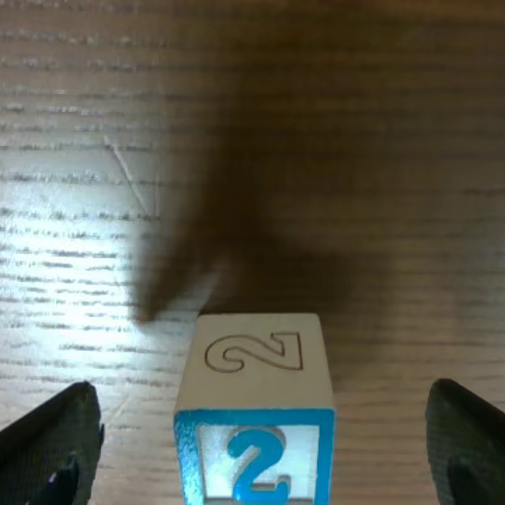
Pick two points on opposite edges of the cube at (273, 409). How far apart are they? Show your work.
Actual span ≈ 2.8 cm
Opposite edges: (176, 409), (334, 409)
Apparent span = 334 - 176 = 158 px
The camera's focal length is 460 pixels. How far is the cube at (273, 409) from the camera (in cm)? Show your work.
Depth = focal length × actual span / apparent span = 460 × 2.8 / 158 = 8.2 cm
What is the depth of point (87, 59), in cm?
8.4
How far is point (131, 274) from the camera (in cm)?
10.3
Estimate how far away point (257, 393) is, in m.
0.08
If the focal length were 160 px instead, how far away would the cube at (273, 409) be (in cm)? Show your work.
Depth = focal length × actual span / apparent span = 160 × 2.8 / 158 = 2.8 cm
